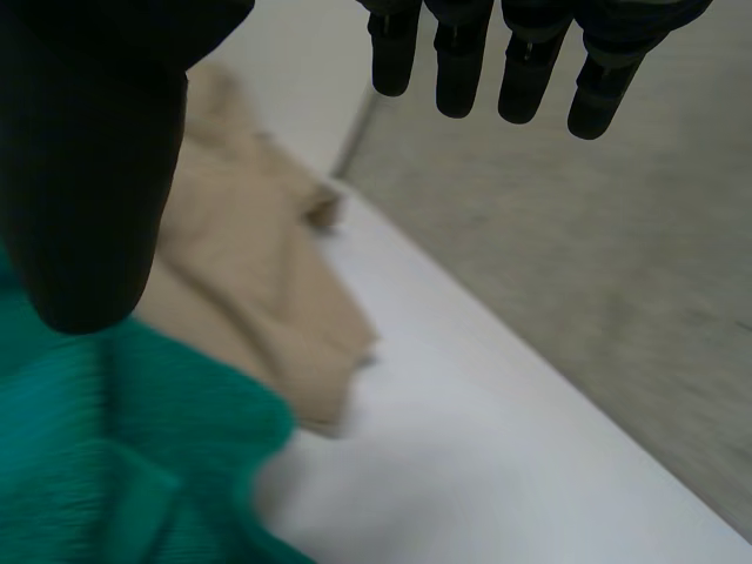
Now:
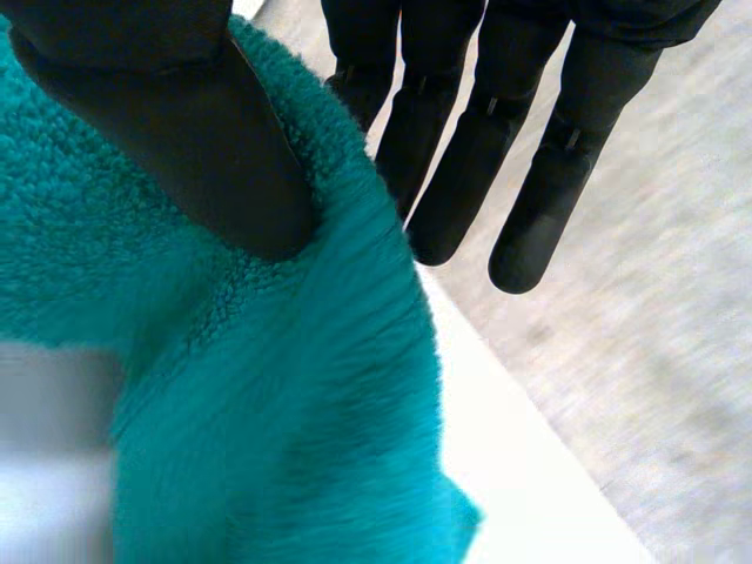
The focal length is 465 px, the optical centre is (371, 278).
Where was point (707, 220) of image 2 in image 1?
out of view
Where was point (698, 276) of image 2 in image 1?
out of view
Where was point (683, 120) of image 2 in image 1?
out of view
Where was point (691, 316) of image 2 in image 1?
out of view
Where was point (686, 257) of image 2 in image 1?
out of view
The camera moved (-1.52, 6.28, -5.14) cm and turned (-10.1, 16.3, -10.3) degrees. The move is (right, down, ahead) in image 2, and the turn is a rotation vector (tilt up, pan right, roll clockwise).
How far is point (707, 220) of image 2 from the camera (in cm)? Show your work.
Same point in image 1: out of view, so can't triangulate
Depth ≈ 51.8 cm
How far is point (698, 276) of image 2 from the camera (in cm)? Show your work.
Same point in image 1: out of view, so can't triangulate
Depth ≈ 52.0 cm
